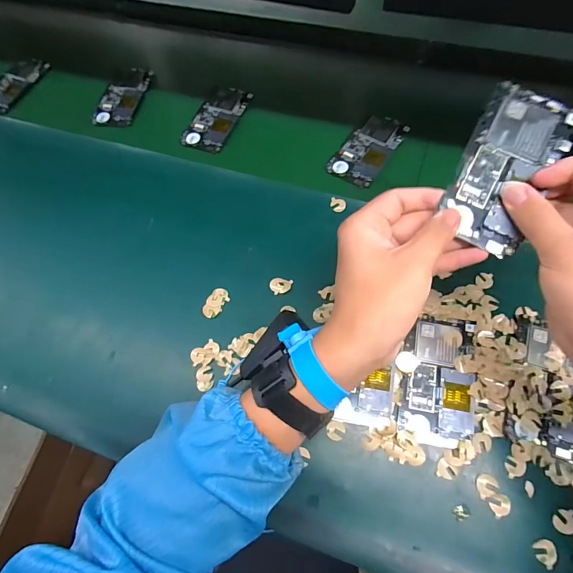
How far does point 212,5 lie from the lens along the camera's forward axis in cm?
78.8

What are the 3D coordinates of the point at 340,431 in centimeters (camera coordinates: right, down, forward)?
(5.1, 13.8, 33.2)

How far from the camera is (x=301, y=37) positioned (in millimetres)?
739

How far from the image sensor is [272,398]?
255 millimetres

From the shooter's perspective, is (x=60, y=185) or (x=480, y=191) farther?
(x=60, y=185)

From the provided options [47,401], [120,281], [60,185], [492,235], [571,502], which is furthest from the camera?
[60,185]

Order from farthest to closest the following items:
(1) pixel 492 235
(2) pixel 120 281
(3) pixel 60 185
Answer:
(3) pixel 60 185 > (2) pixel 120 281 > (1) pixel 492 235

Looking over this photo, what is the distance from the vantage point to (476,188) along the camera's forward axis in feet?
0.90

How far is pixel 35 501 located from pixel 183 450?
0.56 m

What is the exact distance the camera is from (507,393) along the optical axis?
1.079 feet

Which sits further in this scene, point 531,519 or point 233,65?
point 233,65

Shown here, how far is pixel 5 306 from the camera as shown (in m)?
0.43

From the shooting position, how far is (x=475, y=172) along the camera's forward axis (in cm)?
27.5

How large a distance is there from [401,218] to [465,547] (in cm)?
28.0

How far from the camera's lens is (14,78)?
1.987ft

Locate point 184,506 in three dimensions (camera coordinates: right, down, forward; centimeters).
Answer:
(-7.4, 16.1, 25.4)

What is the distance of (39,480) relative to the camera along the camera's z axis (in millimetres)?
609

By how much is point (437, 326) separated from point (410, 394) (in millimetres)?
76

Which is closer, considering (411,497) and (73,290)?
(411,497)

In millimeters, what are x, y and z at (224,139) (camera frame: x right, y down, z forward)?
(-88, -208, 513)

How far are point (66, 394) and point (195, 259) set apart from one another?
7.86 inches

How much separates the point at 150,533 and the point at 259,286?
0.24 m

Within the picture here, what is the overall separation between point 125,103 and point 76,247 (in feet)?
0.83
